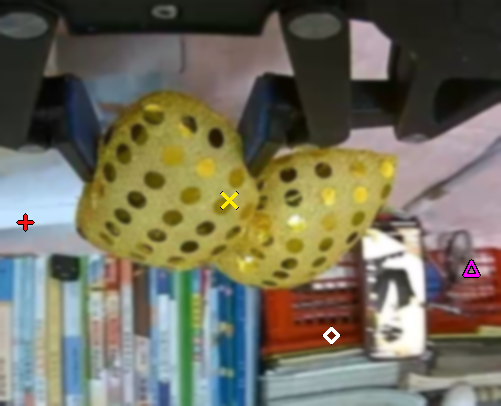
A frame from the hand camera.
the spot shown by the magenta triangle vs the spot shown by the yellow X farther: the spot shown by the magenta triangle
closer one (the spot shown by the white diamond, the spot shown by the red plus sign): the spot shown by the red plus sign
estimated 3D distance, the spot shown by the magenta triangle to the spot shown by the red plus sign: 55.1 cm
